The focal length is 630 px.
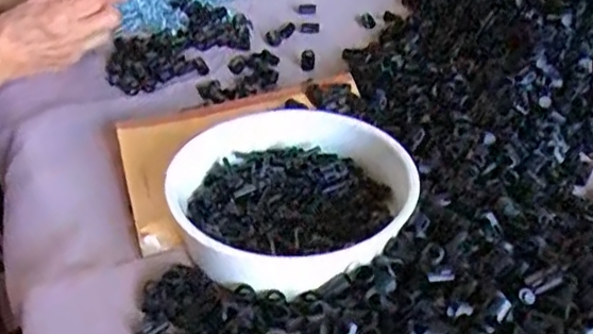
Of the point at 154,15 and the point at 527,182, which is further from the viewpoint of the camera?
the point at 154,15

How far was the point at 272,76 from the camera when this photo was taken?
0.615 metres

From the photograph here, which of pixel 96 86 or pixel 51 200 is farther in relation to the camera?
pixel 96 86

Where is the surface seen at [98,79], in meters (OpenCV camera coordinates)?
(-0.187, -0.083, 0.598)

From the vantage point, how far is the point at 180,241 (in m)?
0.426

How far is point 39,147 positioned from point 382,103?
0.954 feet

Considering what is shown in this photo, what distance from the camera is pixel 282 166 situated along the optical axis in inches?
18.49

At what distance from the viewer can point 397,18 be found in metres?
0.692

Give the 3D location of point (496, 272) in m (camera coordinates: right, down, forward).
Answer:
(0.114, 0.060, 0.360)

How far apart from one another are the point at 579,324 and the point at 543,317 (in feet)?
0.061

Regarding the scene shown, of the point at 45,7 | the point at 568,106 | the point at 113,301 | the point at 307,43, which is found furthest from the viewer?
the point at 307,43

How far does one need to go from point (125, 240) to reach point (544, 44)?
377 millimetres

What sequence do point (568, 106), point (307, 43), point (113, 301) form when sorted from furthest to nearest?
point (307, 43), point (568, 106), point (113, 301)

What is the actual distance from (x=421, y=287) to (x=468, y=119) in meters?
0.188

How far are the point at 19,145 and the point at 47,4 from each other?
13.6 cm

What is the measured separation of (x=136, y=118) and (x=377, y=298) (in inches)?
10.93

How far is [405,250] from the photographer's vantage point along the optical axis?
0.384m

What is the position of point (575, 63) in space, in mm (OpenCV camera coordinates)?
(235, -87, 534)

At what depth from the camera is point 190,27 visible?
2.194 ft

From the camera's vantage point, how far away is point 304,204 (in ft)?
1.437

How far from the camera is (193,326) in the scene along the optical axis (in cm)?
36.1

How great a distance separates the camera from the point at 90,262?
43.1cm
